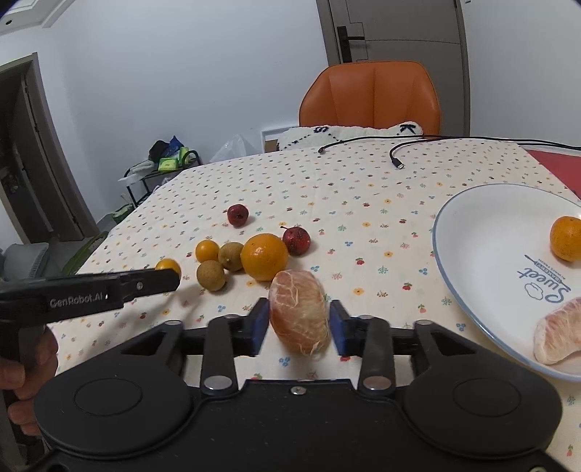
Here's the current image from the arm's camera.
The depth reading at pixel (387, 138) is 48 centimetres.
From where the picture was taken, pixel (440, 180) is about 31 centimetres away.
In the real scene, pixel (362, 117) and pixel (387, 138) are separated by 42 centimetres, point to point.
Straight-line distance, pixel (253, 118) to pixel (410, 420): 184 centimetres.
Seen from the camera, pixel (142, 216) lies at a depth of 40 centimetres.
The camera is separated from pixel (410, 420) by 4 centimetres.
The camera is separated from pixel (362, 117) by 83 centimetres.
